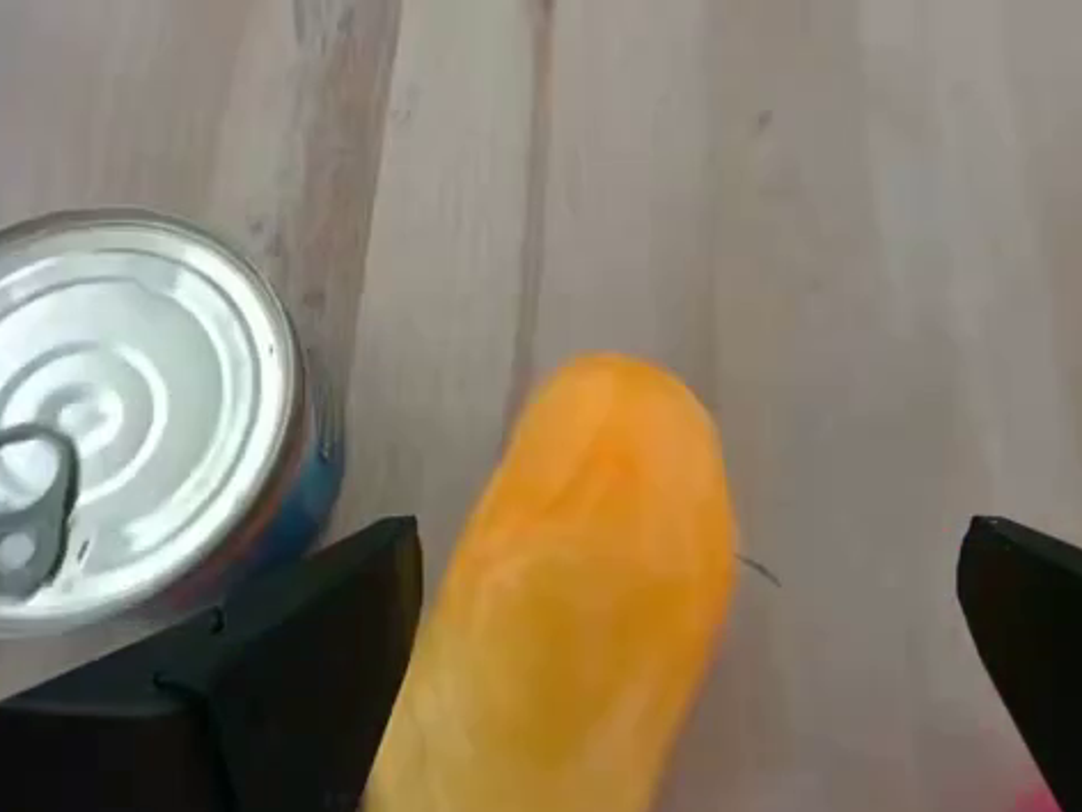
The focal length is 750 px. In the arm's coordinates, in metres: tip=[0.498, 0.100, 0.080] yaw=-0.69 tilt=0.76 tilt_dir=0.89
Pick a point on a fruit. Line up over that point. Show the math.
Fruit: at (576, 572)
Spot straight below the gripper: (673, 584)
Gap right in the image ~ -0.018 m
Gap up in the image ~ 0.002 m
Image right, in the arm's axes = (cos(yaw), sin(yaw)) = (cos(-0.69), sin(-0.69)) = (0.771, -0.637)
Image up, in the arm's axes = (-sin(yaw), cos(yaw)) = (0.637, 0.771)
Move = gap right * image right + gap up * image up = -0.018 * (0.771, -0.637) + 0.002 * (0.637, 0.771) = (-0.013, 0.013) m
Target = tip + move = (0.498, 0.100) + (-0.013, 0.013) = (0.485, 0.113) m
Distance to move = sqrt((-0.013)**2 + 0.013**2) = 0.018 m
Lined up before the move (within 0.02 m)? 0.018 < 0.02, so yes
